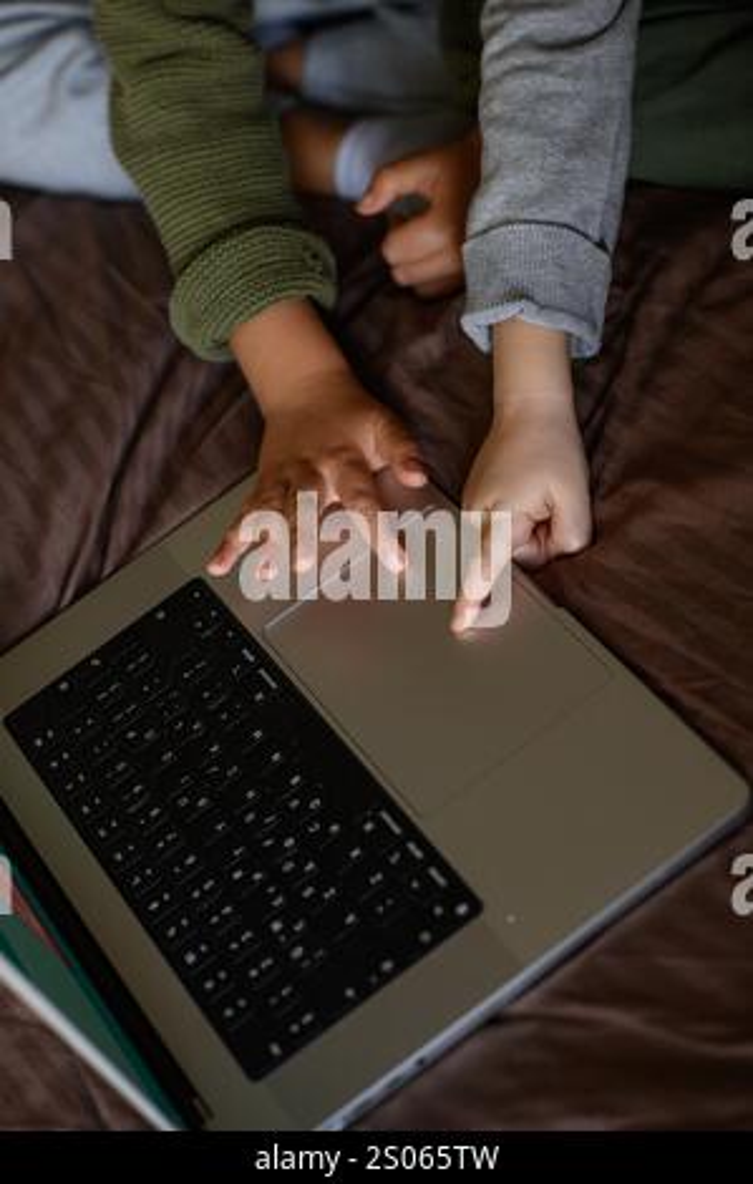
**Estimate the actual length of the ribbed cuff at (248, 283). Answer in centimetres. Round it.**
8 centimetres

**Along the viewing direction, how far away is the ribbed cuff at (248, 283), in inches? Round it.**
39 inches

